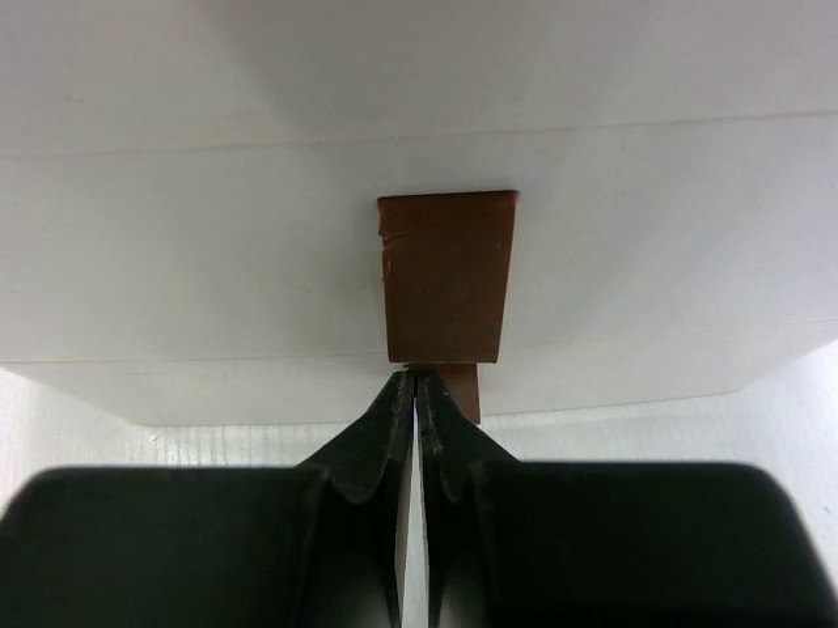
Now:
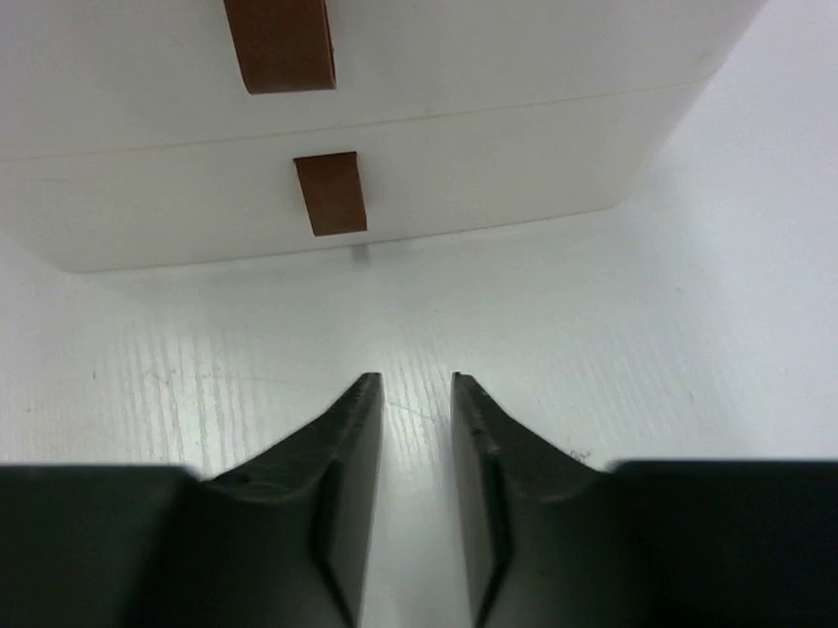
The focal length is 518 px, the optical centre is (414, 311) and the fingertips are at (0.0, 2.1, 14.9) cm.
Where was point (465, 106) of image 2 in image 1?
[608, 336]
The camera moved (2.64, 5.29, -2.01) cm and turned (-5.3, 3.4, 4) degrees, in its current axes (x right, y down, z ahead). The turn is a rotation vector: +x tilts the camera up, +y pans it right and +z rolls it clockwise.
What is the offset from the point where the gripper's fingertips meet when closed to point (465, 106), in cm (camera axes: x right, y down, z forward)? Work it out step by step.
In image 1: (608, 336)
Lens distortion: small
With the camera's turn undone = (608, 336) rotated by (5.3, -3.4, -4) degrees = (573, 276)
Disparity in y = 276 - 106 = 170 px
Pixels from centre = 276 - 311 = -35 px
Depth = (focal length × move down - pixels from centre × move ahead) / disparity = (518 × 5.29 - (-35) × (-2.01)) / 170 = (2740.22 - 70.35) / 170 = 2669.87 / 170 = 15.7 cm
Right of the camera = (x - centre x) × depth / focal length = (465 - 414) × 15.7 / 518 = 1.5 cm
Down from the camera = (y - centre y) × depth / focal length = (106 - 311) × 15.7 / 518 = -6.2 cm
Offset = (right, down, depth) - fingertips = (1.5, -6.2, 15.7) - (0.0, 2.1, 14.9) = (1.5, -8.3, 0.8) cm
Between the fingers? no
